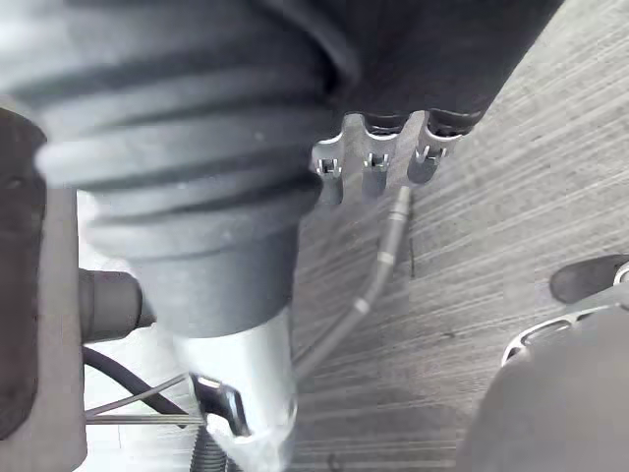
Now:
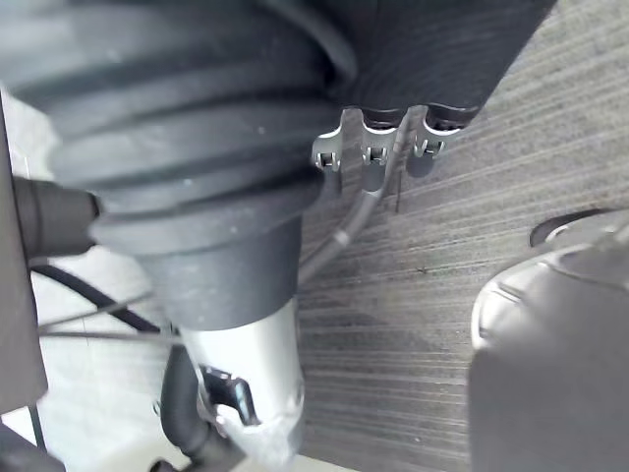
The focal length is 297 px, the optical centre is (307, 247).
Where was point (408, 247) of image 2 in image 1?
[430, 310]
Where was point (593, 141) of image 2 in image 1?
[588, 191]
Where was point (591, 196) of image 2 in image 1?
[601, 241]
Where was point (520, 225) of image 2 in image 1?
[538, 278]
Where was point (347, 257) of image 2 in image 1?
[370, 327]
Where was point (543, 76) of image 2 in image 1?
[524, 143]
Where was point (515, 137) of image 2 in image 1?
[511, 197]
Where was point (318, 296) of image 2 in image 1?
[346, 371]
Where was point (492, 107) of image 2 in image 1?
[484, 174]
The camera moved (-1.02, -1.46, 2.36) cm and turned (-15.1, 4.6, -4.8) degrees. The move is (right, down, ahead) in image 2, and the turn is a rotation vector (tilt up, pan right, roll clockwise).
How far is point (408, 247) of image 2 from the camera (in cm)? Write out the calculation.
In image 1: (430, 310)
Lens distortion: small
With the camera's turn undone = (430, 310) rotated by (15.1, -4.6, 4.8) degrees = (398, 239)
Disparity in x = 398 - 408 = -10 px
Pixels from centre = 398 - 307 = 91 px
Depth = (focal length · move right - pixels from centre · move ahead) / disparity = (297 · (-1.02) - 91 · 2.36) / (-10) = (-302.94 - 214.76) / (-10) = -517.7 / (-10) = 51.8 cm
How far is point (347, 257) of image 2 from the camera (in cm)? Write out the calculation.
In image 1: (370, 327)
Lens distortion: small
With the camera's turn undone = (370, 327) rotated by (15.1, -4.6, 4.8) degrees = (340, 250)
Disparity in x = 340 - 347 = -7 px, too small to triangulate
Depth by eye ≈ 57.1 cm
